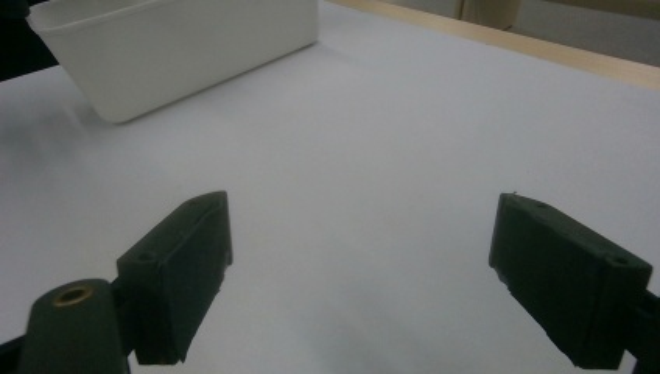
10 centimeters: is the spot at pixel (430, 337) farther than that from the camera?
yes

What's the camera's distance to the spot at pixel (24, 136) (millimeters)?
I'd estimate 329 millimeters.

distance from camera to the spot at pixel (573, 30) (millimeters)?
That's 1911 millimeters.

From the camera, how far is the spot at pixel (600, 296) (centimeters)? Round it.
I'd estimate 7 centimeters.

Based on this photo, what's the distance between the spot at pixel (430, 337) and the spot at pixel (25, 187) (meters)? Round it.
roughly 0.33 meters

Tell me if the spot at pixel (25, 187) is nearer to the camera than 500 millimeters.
yes

